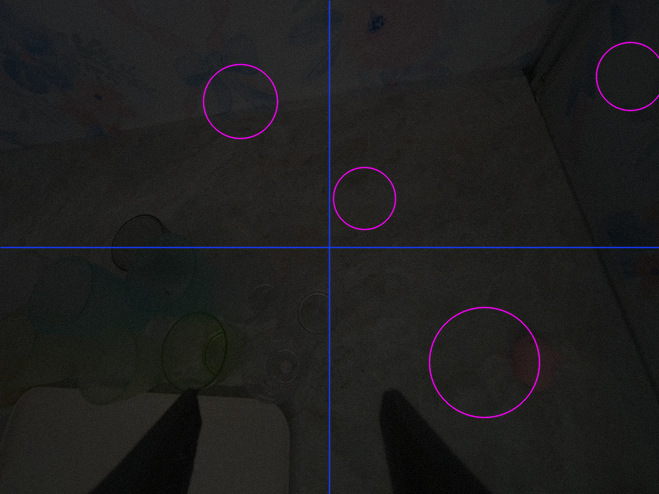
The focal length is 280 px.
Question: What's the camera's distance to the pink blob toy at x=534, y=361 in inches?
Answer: 11.9 in

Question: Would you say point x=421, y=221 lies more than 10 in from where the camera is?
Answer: Yes

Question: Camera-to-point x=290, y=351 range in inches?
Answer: 13.4 in

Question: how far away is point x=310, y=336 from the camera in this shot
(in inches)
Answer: 13.7 in

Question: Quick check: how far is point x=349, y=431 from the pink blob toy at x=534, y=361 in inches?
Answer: 7.8 in

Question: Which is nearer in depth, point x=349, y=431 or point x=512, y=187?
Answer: Point x=349, y=431

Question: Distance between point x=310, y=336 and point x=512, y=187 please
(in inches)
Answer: 12.6 in

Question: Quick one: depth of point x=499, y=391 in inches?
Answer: 12.5 in

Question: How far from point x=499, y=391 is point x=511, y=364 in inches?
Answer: 1.2 in

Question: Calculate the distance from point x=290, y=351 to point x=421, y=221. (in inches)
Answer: 9.2 in

